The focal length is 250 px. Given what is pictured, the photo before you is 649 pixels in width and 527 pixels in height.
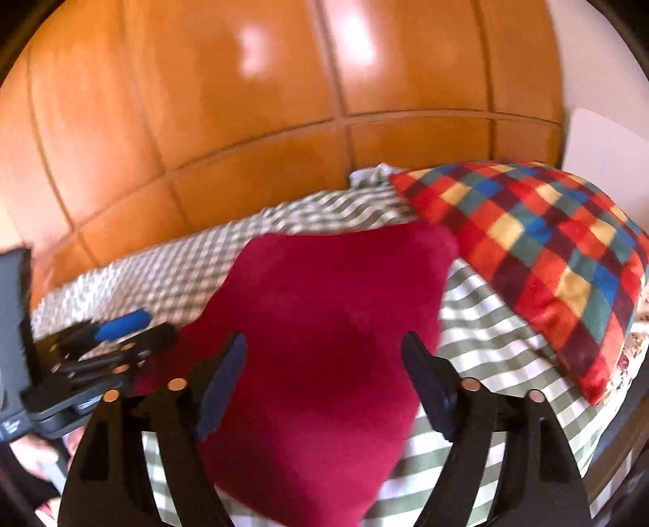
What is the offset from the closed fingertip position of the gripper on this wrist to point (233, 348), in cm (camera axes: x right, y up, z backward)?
(-4.1, 0.5, 3.2)

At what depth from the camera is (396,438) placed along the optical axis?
12.9 cm

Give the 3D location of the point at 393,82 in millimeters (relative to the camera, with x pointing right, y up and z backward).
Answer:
(138, 401, -387)

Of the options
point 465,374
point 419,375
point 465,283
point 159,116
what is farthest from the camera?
point 159,116

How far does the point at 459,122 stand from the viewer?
0.454 metres

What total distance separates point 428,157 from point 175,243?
60.4cm

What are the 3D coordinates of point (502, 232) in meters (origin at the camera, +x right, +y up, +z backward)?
(0.205, 0.049, -0.235)

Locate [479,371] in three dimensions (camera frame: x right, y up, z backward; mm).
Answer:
(123, -78, -162)

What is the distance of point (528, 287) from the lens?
0.184m

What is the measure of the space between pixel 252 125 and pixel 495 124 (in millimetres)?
603

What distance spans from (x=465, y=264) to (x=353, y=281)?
0.474 ft

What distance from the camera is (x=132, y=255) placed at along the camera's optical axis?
442 millimetres

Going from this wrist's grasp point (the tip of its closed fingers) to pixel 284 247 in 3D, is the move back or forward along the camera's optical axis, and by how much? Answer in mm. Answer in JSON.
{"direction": "forward", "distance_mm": 132}

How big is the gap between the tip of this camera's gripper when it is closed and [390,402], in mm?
61

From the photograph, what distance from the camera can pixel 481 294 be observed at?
0.737ft

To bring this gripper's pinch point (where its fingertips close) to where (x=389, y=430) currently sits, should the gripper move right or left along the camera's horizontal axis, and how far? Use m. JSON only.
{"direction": "right", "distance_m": 0.038}

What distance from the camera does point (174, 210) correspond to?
0.505 meters

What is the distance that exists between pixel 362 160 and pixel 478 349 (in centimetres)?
46.2

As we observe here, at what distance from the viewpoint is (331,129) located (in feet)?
1.484

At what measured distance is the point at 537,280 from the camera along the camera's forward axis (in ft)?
0.582

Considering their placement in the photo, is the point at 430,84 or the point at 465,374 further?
the point at 430,84

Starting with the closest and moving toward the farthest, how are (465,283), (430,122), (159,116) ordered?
(465,283) < (159,116) < (430,122)

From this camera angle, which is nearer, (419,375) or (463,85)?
(419,375)

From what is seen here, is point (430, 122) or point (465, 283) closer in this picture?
point (465, 283)

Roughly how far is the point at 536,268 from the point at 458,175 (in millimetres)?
218

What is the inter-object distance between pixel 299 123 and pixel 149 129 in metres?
0.337

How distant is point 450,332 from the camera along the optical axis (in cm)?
20.2
